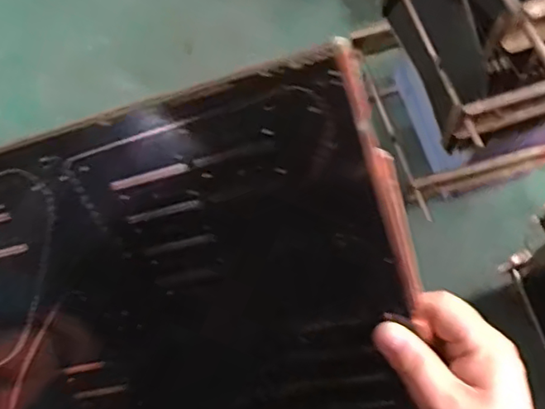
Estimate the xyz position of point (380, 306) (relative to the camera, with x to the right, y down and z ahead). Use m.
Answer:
(0.066, 0.063, 0.356)

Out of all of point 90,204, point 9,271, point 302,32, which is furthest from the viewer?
point 302,32

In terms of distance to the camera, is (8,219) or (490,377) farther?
(8,219)

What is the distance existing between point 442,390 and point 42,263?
0.27 m

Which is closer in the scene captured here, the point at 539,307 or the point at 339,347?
the point at 339,347

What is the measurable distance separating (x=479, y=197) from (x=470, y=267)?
182 millimetres

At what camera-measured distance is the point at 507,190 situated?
143.9 cm

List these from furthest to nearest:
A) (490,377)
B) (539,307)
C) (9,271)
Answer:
1. (539,307)
2. (9,271)
3. (490,377)

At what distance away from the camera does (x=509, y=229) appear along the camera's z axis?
4.623ft

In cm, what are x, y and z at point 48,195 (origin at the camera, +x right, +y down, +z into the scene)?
(-13.6, -0.4, 37.2)

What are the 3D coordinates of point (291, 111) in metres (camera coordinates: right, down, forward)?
(0.011, -0.049, 0.321)

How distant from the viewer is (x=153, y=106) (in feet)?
1.10

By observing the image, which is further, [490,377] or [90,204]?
[90,204]

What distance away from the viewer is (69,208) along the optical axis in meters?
0.37

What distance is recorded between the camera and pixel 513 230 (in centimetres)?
140.3

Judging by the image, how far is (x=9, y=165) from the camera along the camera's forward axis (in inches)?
14.64

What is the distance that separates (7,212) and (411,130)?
1373 millimetres

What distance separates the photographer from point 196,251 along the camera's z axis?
1.216ft

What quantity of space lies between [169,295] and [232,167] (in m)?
0.10

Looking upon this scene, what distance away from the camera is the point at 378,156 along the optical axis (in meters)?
0.32

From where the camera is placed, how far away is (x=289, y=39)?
6.025ft

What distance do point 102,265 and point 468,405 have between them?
242 millimetres
